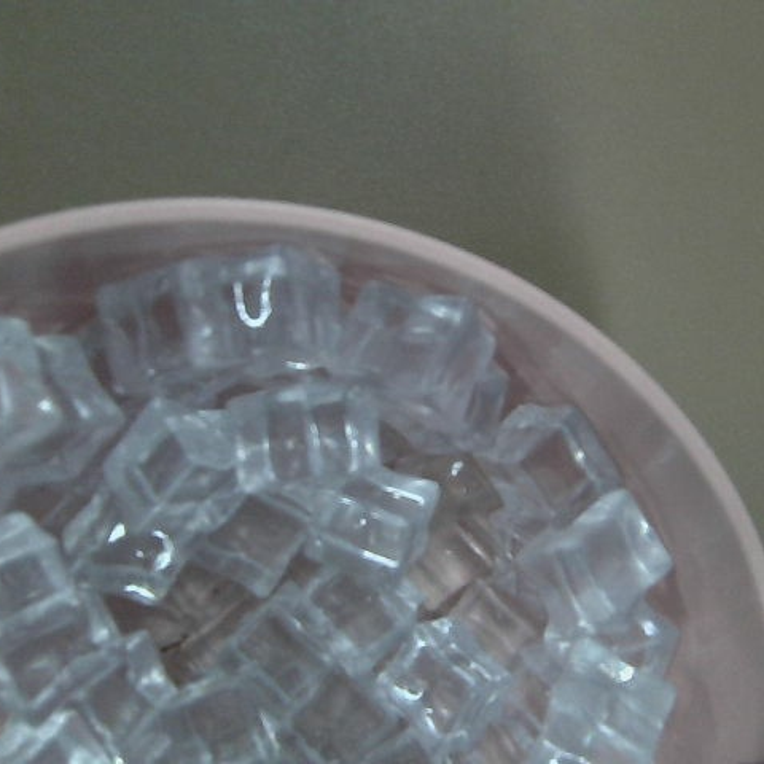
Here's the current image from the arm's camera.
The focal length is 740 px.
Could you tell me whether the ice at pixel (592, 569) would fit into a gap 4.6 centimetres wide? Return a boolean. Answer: True
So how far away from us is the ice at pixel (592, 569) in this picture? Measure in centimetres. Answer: 17.3
